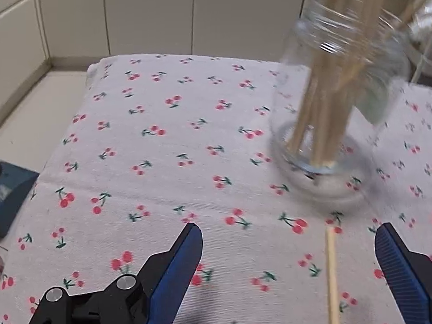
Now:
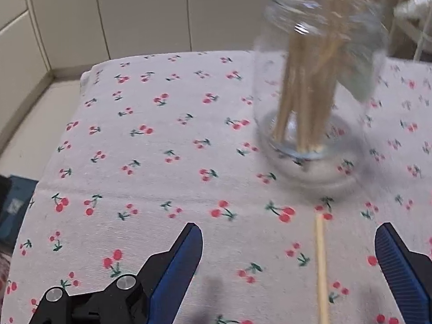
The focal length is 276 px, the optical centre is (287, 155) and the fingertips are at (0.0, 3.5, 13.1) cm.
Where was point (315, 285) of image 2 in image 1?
[325, 295]
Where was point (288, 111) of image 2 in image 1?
[305, 126]
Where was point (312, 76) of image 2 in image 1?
[333, 94]
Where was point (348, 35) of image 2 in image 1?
[369, 59]
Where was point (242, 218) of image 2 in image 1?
[257, 227]
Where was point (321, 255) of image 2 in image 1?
[331, 266]
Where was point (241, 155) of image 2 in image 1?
[254, 165]
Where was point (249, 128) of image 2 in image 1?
[263, 138]
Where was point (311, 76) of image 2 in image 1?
[332, 94]
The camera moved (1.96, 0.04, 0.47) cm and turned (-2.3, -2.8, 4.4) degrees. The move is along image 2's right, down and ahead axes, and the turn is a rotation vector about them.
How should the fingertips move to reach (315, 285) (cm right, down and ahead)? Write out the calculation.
Same point in image 1: (325, 295)
Lens distortion: too large to triangulate
Depth ≈ 14.1 cm
Right of the camera ≈ 1.6 cm
Down from the camera ≈ 7.2 cm
Offset = (right, down, depth) − fingertips = (1.6, 7.2, 14.1) − (0.0, 3.5, 13.1) = (1.6, 3.7, 1.0) cm
Between the fingers? no
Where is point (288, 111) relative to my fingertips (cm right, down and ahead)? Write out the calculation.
Same point in image 1: (305, 126)
Lens distortion: small
Without the rotation = (305, 126) rotated by (2.3, 2.8, -4.4) degrees = (316, 113)
Shift in x = 316 − 288 = 28 px
Pixels from centre = 316 − 287 = 29 px
Depth = (focal length × move right − pixels from centre × move ahead) / shift = (276 × 1.96 − 29 × 0.47) / 28 = (540.96 − 13.63) / 28 = 527.33 / 28 = 18.8 cm
Right of the camera = (x − centre x) × depth / focal length = (288 − 287) × 18.8 / 276 = 0.1 cm
Down from the camera = (y − centre y) × depth / focal length = (111 − 155) × 18.8 / 276 = -3.0 cm
Offset = (right, down, depth) − fingertips = (0.1, -3.0, 18.8) − (0.0, 3.5, 13.1) = (0.1, -6.5, 5.7) cm
Between the fingers? no
